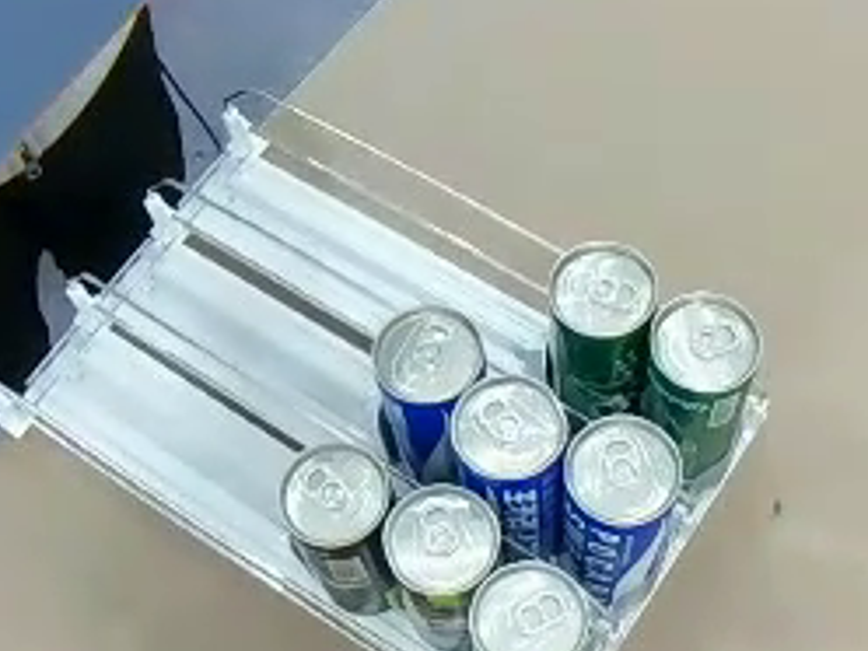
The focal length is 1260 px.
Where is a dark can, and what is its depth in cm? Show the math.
Position in the image: (512, 428)
Edge pixels: (460, 469), (558, 469)
Span in the image = 558 - 460 = 98 px
True span: about 4.3 cm
Distance = focal length * true span / span in the image = 1260 * 4.3 / 98 = 55.3 cm
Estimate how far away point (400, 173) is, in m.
0.77
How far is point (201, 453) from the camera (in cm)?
69.5
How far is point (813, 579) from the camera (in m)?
0.68
